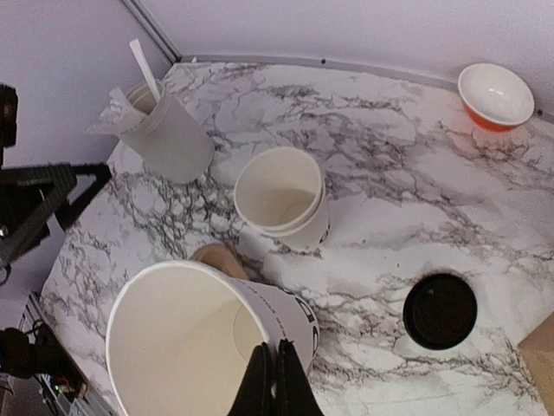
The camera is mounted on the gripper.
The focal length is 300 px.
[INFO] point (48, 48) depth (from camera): 46.0 centimetres
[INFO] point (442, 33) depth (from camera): 34.2 centimetres
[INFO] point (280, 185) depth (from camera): 32.5 centimetres
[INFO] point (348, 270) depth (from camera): 35.0 centimetres
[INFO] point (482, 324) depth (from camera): 26.4 centimetres
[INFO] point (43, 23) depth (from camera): 42.7 centimetres
